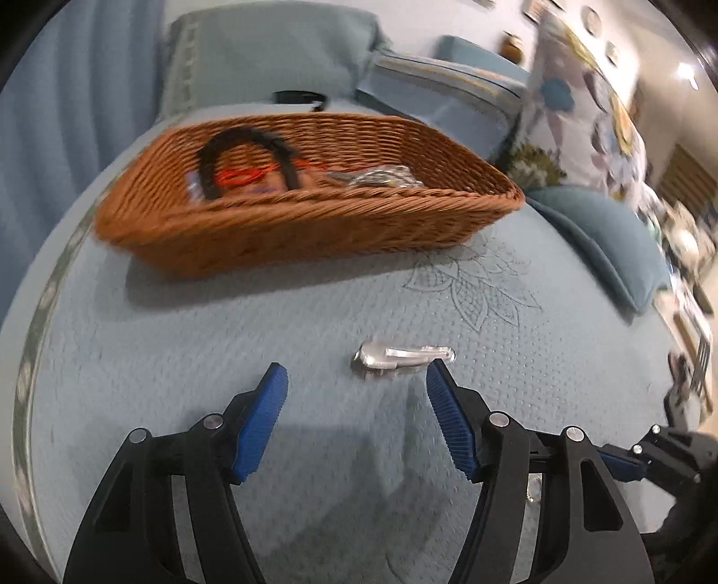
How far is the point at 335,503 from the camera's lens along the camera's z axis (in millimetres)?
90

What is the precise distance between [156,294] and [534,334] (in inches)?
10.10

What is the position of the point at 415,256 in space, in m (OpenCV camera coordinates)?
(0.042, -0.030, 0.201)

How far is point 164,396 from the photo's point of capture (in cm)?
10.5

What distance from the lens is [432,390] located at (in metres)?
0.110

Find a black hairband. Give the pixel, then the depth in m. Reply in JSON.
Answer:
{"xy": [251, 153], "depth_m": 0.232}

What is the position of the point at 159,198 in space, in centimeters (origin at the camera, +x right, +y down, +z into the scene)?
(-14.9, -7.4, 15.8)

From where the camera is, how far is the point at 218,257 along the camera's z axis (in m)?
0.138

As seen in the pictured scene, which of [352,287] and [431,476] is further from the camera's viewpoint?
[352,287]

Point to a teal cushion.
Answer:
(269, 59)

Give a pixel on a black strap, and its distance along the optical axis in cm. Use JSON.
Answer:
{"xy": [299, 97], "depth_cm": 71.4}

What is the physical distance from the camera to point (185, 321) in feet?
0.441

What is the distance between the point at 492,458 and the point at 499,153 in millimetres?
528

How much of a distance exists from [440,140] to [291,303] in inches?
8.89

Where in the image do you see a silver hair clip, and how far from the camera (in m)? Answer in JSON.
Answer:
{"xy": [400, 356], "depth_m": 0.134}

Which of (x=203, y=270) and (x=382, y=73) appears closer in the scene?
(x=203, y=270)

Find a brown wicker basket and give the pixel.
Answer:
(314,225)

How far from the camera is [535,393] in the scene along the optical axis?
13.5 cm

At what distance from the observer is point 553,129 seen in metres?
0.298

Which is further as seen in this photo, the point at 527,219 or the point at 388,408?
the point at 527,219

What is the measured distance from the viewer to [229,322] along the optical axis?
0.458 feet

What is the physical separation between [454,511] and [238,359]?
12.7cm
